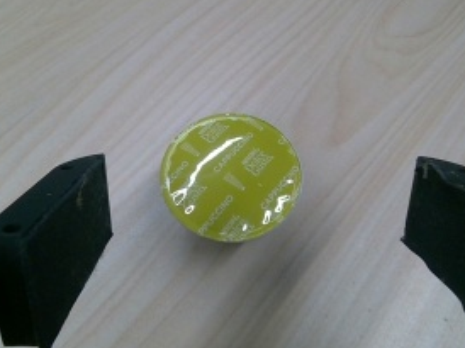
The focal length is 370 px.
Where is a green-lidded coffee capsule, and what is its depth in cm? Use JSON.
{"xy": [231, 165], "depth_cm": 13.9}
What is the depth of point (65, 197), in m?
0.077
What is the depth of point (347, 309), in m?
0.148
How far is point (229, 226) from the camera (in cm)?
13.0
